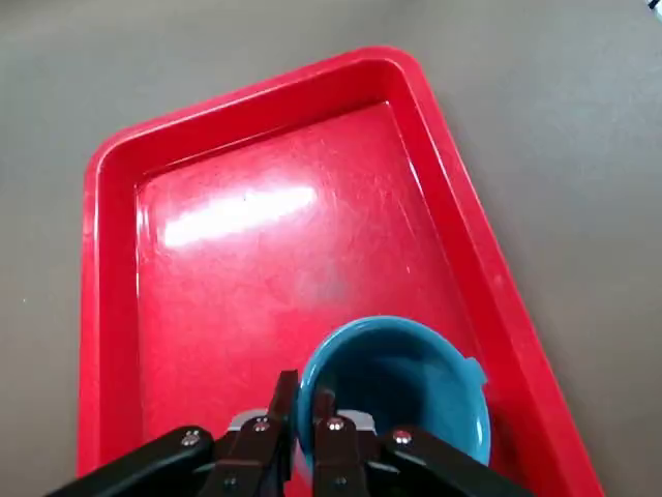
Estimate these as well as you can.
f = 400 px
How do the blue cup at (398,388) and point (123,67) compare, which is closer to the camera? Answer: the blue cup at (398,388)
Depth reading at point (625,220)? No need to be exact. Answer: about 0.24m
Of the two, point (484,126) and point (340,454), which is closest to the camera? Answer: point (340,454)
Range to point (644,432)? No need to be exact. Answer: about 0.20m
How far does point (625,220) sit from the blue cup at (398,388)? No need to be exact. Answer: about 0.18m
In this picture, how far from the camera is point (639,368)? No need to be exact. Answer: about 0.21m
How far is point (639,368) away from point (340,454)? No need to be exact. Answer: about 0.20m
